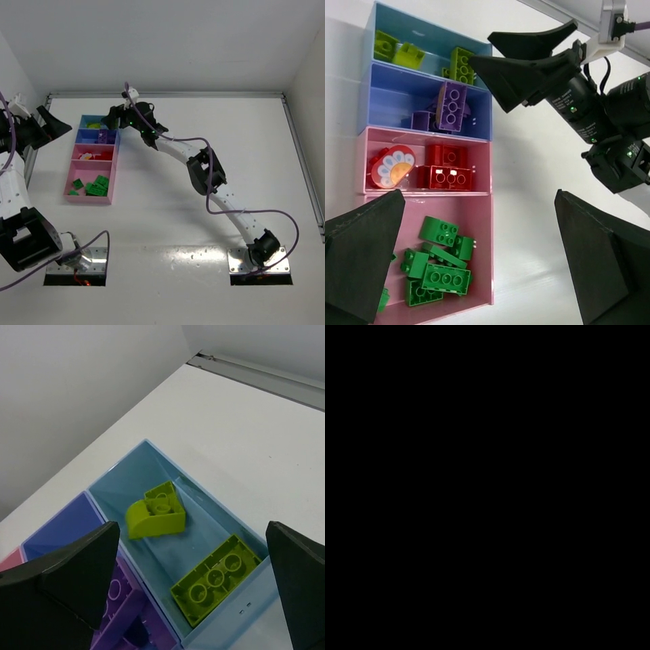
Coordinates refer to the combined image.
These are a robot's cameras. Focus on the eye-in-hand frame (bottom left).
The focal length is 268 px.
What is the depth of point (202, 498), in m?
0.231
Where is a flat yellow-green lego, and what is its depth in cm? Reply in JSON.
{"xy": [214, 578], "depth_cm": 19.0}
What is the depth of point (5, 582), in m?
0.069
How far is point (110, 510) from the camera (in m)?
0.245
